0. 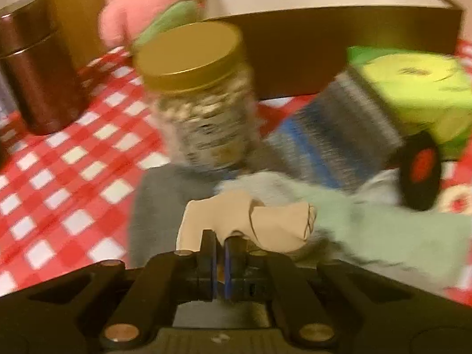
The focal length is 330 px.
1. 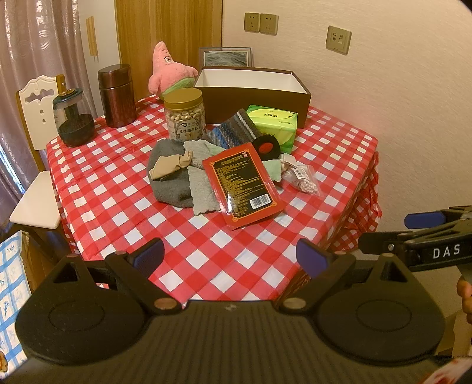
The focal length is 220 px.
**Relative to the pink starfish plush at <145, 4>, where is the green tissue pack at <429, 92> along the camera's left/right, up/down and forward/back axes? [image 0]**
31.4 centimetres to the right, then 18.7 centimetres down, then 22.9 centimetres back

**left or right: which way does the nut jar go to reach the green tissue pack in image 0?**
Right

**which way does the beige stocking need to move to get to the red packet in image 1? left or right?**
Right

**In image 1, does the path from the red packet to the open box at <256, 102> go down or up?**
Up

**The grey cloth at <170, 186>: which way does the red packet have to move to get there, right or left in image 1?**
Left

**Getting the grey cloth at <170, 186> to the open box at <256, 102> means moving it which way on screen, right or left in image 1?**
Right

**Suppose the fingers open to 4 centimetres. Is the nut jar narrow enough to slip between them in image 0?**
No

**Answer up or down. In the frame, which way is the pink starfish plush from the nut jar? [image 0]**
Up

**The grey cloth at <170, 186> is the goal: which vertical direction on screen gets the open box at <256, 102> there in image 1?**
Down

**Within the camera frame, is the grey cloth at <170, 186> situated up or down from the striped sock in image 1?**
Down

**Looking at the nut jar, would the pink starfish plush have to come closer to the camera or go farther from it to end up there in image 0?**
Closer

